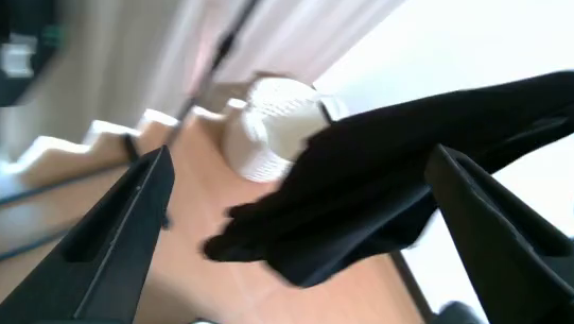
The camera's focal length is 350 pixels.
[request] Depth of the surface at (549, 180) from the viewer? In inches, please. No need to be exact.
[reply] about 49 inches
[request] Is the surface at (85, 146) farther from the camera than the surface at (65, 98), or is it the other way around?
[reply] the surface at (85, 146)
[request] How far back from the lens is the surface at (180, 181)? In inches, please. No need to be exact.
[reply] about 53 inches
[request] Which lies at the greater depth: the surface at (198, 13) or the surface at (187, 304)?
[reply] the surface at (187, 304)
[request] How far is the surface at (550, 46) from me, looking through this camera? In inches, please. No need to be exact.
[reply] about 44 inches
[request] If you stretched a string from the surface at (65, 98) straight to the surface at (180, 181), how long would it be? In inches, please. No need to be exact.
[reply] about 21 inches
